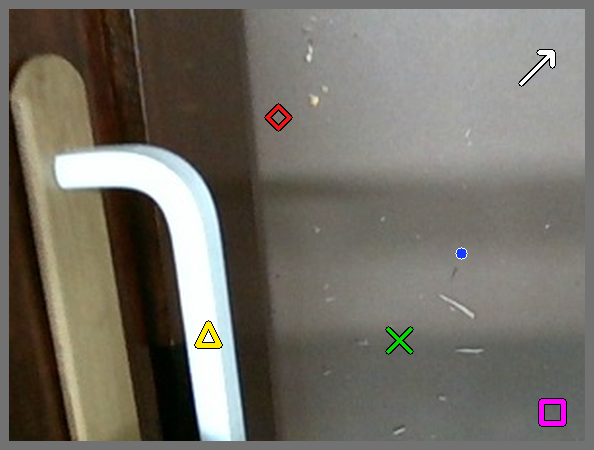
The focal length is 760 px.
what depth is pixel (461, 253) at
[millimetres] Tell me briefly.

311 mm.

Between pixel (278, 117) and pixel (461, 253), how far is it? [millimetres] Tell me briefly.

Looks like 94 mm.

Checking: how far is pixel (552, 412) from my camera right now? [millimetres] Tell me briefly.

321 mm.

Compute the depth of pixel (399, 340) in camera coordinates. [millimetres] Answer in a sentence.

I'd say 326 mm.

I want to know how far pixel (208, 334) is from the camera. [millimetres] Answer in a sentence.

I'd estimate 170 mm.

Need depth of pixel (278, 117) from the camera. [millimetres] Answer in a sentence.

It's 312 mm away.

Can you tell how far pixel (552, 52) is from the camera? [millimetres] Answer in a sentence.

I'd estimate 284 mm.

